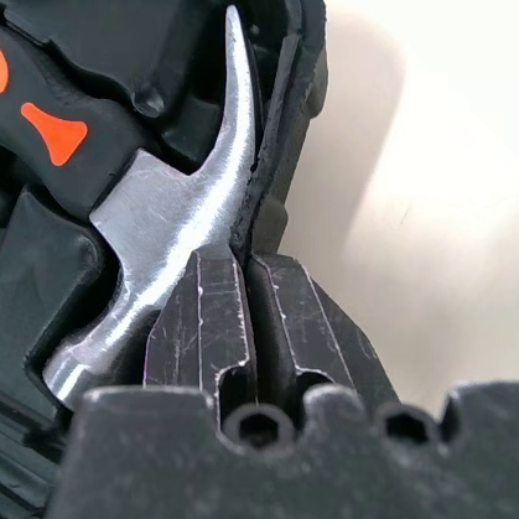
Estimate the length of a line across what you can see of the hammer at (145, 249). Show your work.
Real size ≈ 7.9 cm
Opposite edges: (50, 392), (253, 88)
Apparent size = √((253 - 50)² + (392 - 88)²) = 366 px
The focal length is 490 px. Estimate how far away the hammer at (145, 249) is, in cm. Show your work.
Distance from the camera = focal length × real size / apparent size = 490 × 7.9 / 366 = 10.6 cm
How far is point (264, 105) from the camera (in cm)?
10.9
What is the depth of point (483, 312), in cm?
11.5
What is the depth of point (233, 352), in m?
0.064
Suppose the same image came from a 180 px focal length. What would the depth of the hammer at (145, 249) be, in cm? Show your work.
Distance from the camera = focal length × real size / apparent size = 180 × 7.9 / 366 = 3.9 cm
